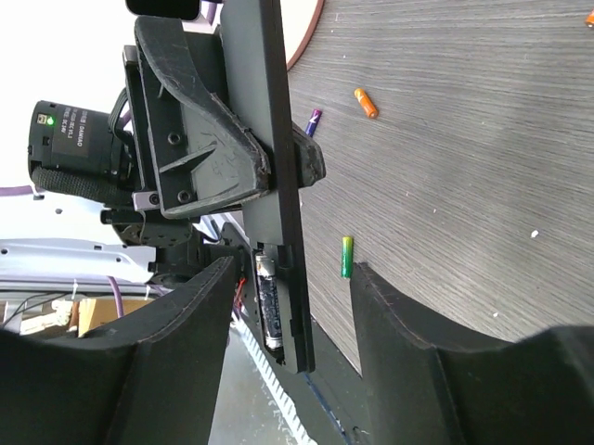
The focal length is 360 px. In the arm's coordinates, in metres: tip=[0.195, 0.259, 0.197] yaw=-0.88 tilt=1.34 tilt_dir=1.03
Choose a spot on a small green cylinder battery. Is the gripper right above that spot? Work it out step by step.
Small green cylinder battery: at (347, 240)
Where the gripper would land: (291, 266)
Offset right in the image ≈ -0.148 m (as if seen from straight overhead; perspective puts the point's pixel right of the landing spot)
Offset up in the image ≈ 0.065 m
Image right, in the arm's axes = (cos(yaw), sin(yaw)) = (cos(-0.88), sin(-0.88)) = (0.637, -0.771)
Image up, in the arm's axes = (-sin(yaw), cos(yaw)) = (0.771, 0.637)
Move = offset right × image right + offset up × image up = -0.148 × (0.637, -0.771) + 0.065 × (0.771, 0.637) = (-0.044, 0.156) m
Target = tip + move = (0.195, 0.259) + (-0.044, 0.156) = (0.151, 0.415) m
Distance to move = √((-0.044)² + 0.156²) = 0.162 m
Lined up (within 0.02 m)? 0.162 ≥ 0.02, so no
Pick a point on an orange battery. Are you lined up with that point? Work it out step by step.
Orange battery: at (362, 96)
Where the gripper would land: (291, 266)
Offset right in the image ≈ -0.109 m (as if seen from straight overhead; perspective puts the point's pixel right of the landing spot)
Offset up in the image ≈ 0.213 m
Image right, in the arm's axes = (cos(yaw), sin(yaw)) = (cos(-0.88), sin(-0.88)) = (0.637, -0.771)
Image up, in the arm's axes = (-sin(yaw), cos(yaw)) = (0.771, 0.637)
Move = offset right × image right + offset up × image up = -0.109 × (0.637, -0.771) + 0.213 × (0.771, 0.637) = (0.095, 0.220) m
Target = tip + move = (0.195, 0.259) + (0.095, 0.220) = (0.290, 0.479) m
Distance to move = √(0.095² + 0.220²) = 0.240 m
Lined up (within 0.02 m)? 0.240 ≥ 0.02, so no
